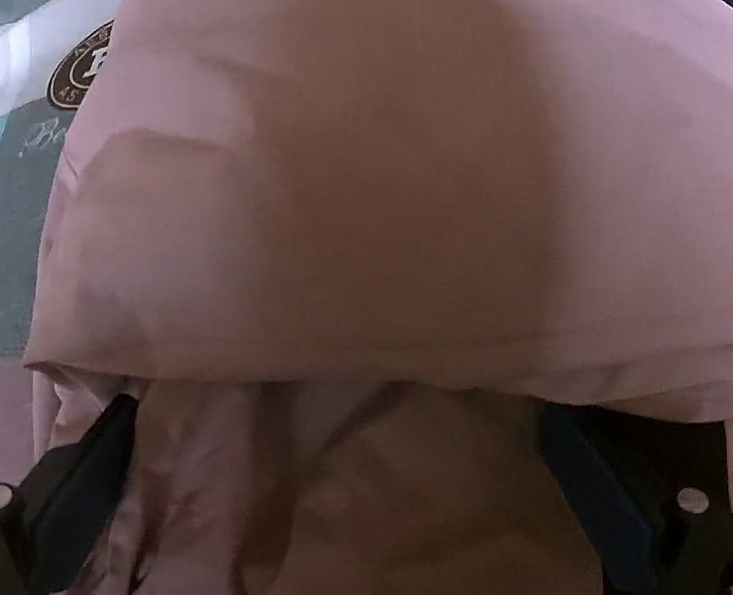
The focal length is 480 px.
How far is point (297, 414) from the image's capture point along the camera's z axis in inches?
4.13

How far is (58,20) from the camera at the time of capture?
0.22m

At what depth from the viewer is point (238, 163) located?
0.298 ft

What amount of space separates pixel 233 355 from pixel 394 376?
0.104 ft

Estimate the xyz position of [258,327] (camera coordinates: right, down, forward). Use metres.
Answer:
(-0.020, 0.006, 0.090)

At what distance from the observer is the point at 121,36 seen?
0.11m

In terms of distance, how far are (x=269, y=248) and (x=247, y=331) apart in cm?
1.6

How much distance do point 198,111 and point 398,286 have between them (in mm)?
58

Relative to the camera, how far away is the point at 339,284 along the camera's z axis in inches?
3.51

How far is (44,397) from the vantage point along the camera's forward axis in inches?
4.29

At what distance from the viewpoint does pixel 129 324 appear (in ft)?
0.29

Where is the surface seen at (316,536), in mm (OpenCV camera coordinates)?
(-10, 49, 90)

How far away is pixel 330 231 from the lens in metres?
0.09

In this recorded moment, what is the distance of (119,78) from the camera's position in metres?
0.10

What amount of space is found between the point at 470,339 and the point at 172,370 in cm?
5.9

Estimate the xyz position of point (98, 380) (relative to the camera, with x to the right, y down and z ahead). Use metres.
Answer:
(-0.061, 0.020, 0.096)

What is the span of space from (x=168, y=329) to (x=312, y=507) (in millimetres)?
47
